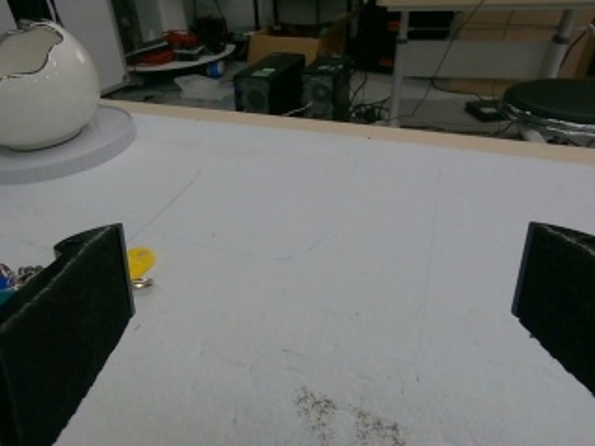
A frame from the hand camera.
- Give me the depth of pixel (x=201, y=274).
- 0.253 m
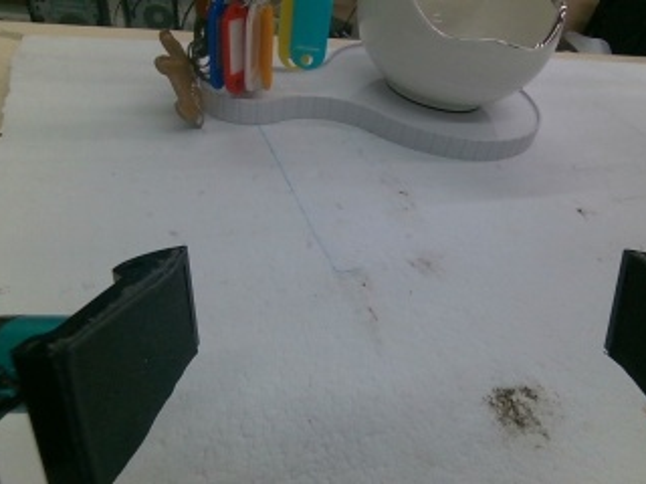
- Give me the depth of pixel (x=586, y=410).
- 0.158 m
